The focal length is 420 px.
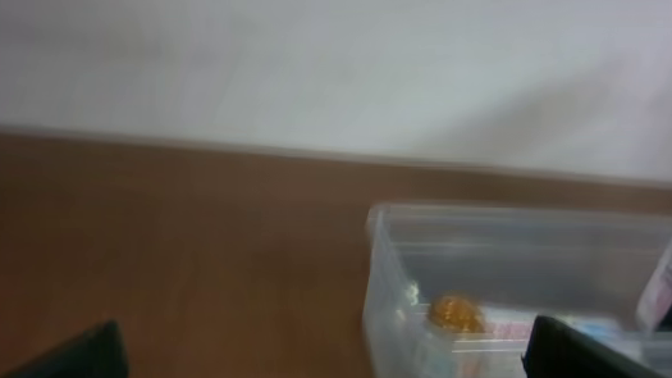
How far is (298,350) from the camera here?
12.00 inches

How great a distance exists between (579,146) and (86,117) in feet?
2.511

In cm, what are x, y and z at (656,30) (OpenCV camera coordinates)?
(47.2, -23.4, 61.4)

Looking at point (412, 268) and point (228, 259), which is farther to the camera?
point (228, 259)

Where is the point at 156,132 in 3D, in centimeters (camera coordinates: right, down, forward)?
(-26.1, -8.2, 60.0)

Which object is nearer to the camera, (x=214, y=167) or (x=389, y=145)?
(x=214, y=167)

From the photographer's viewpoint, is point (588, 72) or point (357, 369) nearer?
point (357, 369)

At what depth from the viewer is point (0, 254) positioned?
0.347 meters

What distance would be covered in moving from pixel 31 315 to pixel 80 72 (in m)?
0.374

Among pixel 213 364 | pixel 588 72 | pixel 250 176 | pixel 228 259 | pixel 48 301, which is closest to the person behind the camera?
pixel 213 364

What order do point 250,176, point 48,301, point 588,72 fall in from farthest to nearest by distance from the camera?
point 588,72, point 250,176, point 48,301

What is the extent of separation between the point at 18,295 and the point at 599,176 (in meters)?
0.812

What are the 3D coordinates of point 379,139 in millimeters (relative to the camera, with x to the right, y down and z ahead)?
(67, -77, 645)

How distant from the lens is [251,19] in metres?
0.544

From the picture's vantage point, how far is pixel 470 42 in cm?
59.2

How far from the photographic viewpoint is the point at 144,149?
559 mm

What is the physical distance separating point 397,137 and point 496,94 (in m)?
0.162

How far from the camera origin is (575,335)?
81 mm

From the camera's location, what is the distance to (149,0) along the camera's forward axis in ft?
1.706

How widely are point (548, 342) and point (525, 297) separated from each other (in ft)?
1.104

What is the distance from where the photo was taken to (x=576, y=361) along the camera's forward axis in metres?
0.077

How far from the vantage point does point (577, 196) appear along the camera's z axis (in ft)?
2.044

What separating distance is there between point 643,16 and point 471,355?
63.2 cm
